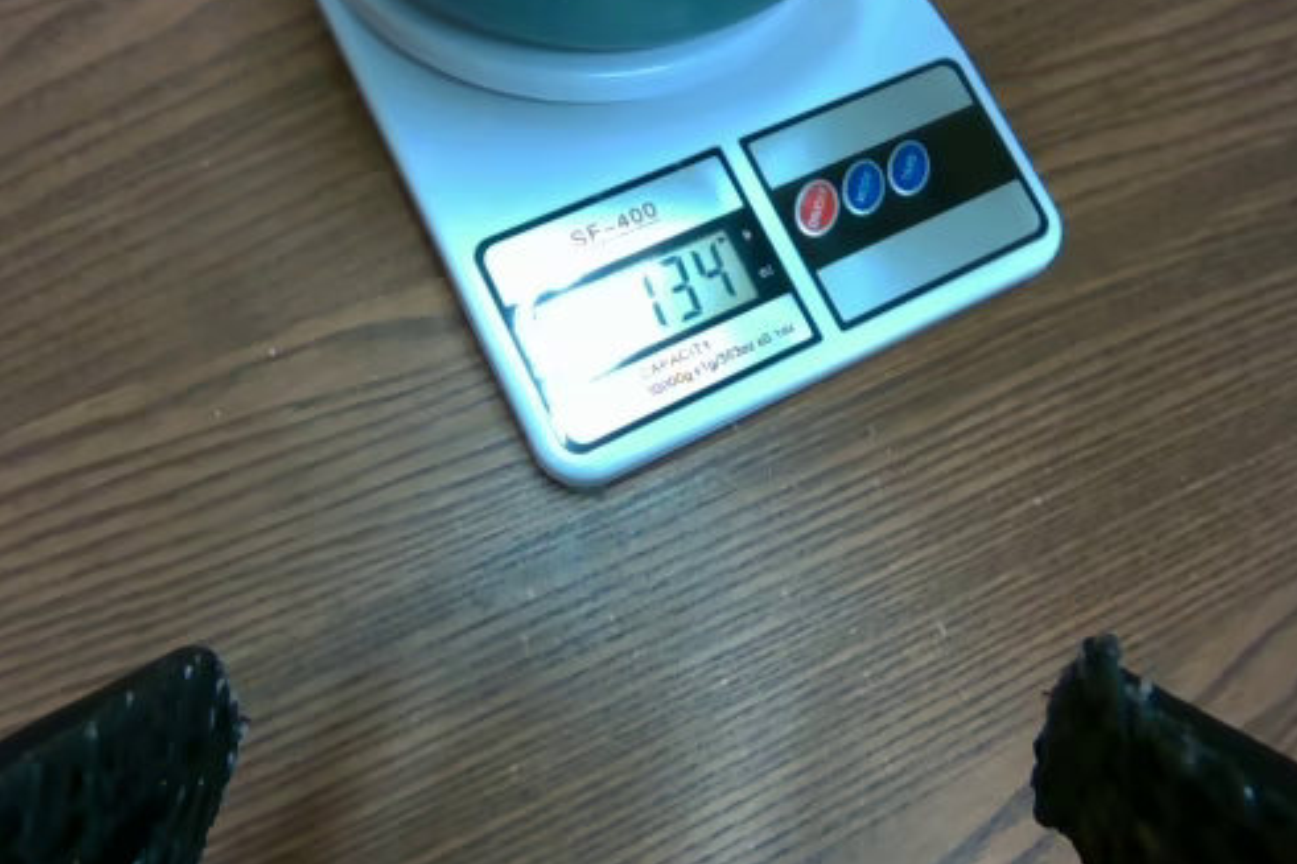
Measured point to point, the scale at (725, 204) and the display at (656, 299) are 0.031 m apart.
From one end to the other, the display is roughly 0.055 m.
From the image, the width of the display is estimated at 0.020 m.
